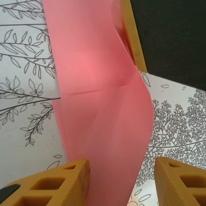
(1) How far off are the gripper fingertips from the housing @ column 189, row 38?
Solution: About 7.1 centimeters.
